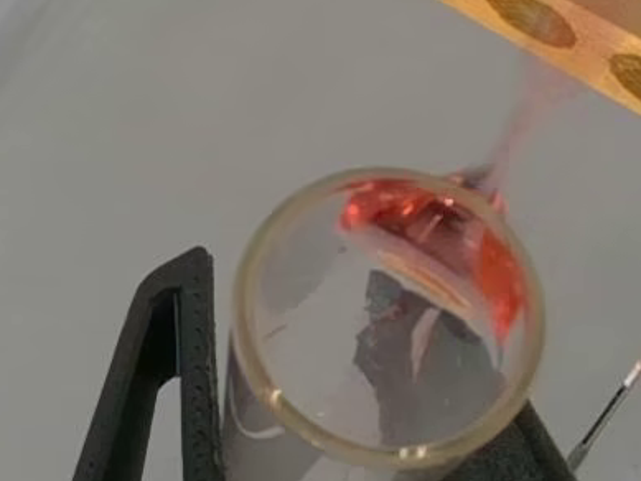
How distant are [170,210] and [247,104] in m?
0.05

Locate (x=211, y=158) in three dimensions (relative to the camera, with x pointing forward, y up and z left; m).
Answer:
(0.447, 0.034, 0.047)

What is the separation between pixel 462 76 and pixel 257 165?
0.291 ft

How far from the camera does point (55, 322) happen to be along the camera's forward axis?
0.45 meters

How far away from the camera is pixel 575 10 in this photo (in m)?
0.21

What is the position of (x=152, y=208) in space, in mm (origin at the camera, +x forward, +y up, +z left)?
(447, 13, 72)

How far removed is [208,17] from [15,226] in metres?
0.12

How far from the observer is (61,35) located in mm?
464

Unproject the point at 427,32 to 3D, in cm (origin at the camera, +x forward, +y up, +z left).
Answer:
(44.1, 8.3, -4.1)

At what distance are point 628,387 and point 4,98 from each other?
286mm

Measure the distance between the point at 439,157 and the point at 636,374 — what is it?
4.43 inches

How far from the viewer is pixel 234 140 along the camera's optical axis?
44.6cm

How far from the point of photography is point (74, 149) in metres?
0.46

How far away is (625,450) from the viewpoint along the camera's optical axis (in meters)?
0.41

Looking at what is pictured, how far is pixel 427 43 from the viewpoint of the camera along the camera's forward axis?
440mm

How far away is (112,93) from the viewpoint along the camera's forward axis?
1.498 ft

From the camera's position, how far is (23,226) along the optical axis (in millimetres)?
454
